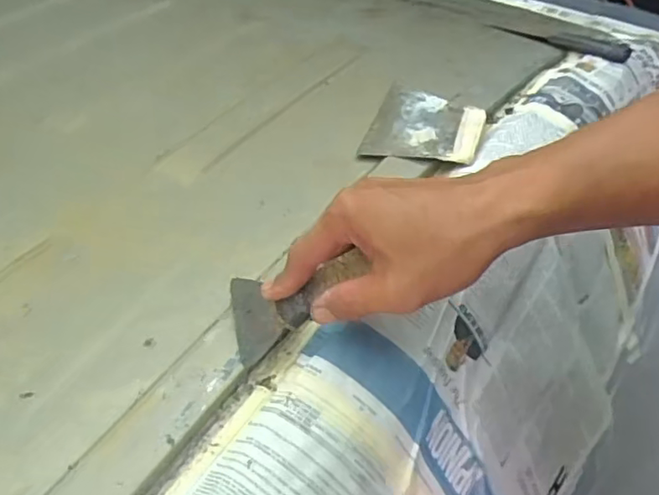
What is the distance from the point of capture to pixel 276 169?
50.1 cm

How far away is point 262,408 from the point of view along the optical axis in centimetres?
35.5

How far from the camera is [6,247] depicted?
0.452 metres

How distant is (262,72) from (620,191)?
428mm

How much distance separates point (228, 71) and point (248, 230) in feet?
0.797

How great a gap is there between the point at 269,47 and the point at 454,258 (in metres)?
0.457

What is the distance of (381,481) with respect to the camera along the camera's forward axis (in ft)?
1.118

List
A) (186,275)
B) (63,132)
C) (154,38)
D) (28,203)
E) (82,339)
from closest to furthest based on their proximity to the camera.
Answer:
(82,339) < (186,275) < (28,203) < (63,132) < (154,38)

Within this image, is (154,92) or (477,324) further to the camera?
(154,92)

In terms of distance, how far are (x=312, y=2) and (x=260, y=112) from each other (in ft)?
1.097

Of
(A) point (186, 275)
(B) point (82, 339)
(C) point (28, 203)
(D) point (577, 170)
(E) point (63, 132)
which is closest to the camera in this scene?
(D) point (577, 170)

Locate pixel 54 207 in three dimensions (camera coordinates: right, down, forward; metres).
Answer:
(-0.228, -0.033, 0.481)

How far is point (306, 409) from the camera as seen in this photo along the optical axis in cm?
34.5

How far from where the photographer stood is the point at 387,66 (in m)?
0.650

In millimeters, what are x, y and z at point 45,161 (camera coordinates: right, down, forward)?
(-261, -79, 532)

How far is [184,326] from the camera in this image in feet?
1.295

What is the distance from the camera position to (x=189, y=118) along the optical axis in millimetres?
557

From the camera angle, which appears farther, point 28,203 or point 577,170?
point 28,203

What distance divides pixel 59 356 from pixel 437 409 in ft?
0.817

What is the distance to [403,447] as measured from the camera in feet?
1.165

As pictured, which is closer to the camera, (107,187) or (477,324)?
(477,324)

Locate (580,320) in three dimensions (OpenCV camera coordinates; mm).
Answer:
(234, 68, 540)

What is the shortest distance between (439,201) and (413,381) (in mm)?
129
